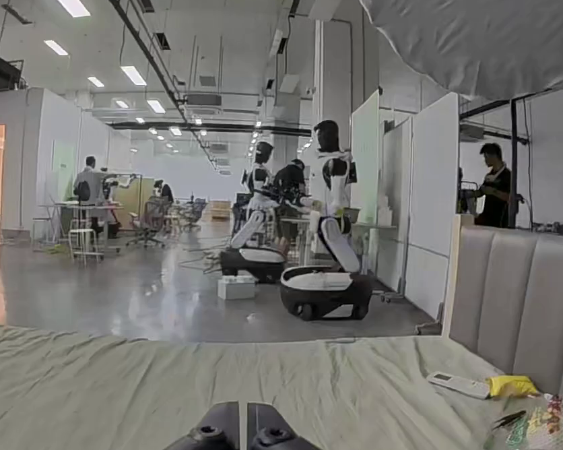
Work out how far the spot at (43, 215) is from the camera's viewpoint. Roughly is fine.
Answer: 594 centimetres
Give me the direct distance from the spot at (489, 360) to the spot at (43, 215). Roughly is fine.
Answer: 698 centimetres
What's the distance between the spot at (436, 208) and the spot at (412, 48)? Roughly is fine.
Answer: 199 centimetres
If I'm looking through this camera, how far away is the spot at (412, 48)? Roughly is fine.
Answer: 113 centimetres
